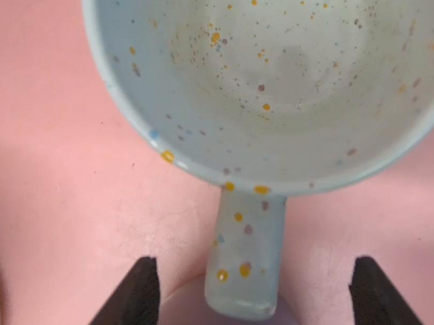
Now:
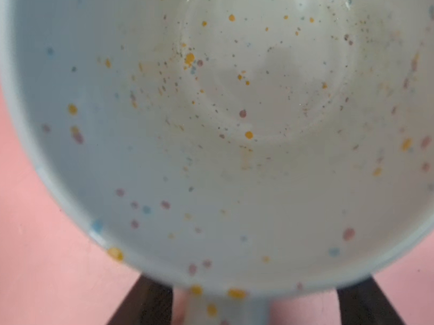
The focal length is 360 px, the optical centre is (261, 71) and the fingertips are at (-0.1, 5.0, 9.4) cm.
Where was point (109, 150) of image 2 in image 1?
[158, 87]
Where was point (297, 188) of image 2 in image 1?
[309, 137]
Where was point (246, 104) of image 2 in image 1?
[265, 79]
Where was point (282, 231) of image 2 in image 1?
[297, 157]
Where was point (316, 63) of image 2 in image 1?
[328, 44]
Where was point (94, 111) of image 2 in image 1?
[146, 57]
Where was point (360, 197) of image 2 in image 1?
[362, 130]
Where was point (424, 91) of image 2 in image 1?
[417, 47]
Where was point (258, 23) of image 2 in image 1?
[277, 7]
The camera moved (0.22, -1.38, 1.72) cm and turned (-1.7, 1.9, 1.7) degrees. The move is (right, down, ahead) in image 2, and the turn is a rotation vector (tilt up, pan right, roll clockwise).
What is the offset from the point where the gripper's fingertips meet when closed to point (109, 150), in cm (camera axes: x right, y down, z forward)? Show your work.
Same point in image 1: (158, 87)
Lens distortion: small
Without the rotation = (158, 87) rotated by (1.7, -1.9, -1.7) degrees = (145, 80)
Parallax in y = 80 - 150 = -70 px
Pixels from centre = 80 - 71 = 9 px
Depth = (focal length * move down - pixels from centre * move ahead) / parallax = (360 * (-1.38) - 9 * 1.72) / (-70) = (-496.8 - 15.48) / (-70) = -512.28 / (-70) = 7.3 cm
Right of the camera = (x - centre x) * depth / focal length = (109 - 261) * 7.3 / 360 = -3.1 cm
Down from the camera = (y - centre y) * depth / focal length = (150 - 71) * 7.3 / 360 = 1.6 cm
From the fingertips = (right, down, depth) - fingertips = (-3.1, 1.6, 7.3) - (-0.1, 5.0, 9.4) = (-3.0, -3.4, -2.1) cm
Is that point where the fingertips would close? no
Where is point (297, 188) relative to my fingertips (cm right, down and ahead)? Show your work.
Same point in image 1: (309, 137)
Lens distortion: small
Without the rotation = (309, 137) rotated by (1.7, -1.9, -1.7) degrees = (298, 125)
Parallax in y = 125 - 188 = -63 px
Pixels from centre = 125 - 71 = 54 px
Depth = (focal length * move down - pixels from centre * move ahead) / parallax = (360 * (-1.38) - 54 * 1.72) / (-63) = (-496.8 - 92.88) / (-63) = -589.68 / (-63) = 9.4 cm
Right of the camera ≈ 0.9 cm
Down from the camera ≈ 2.9 cm
From the fingertips = (right, down, depth) - fingertips = (0.9, 2.9, 9.4) - (-0.1, 5.0, 9.4) = (1.0, -2.1, 0.0) cm
Is that point where the fingertips would close? no
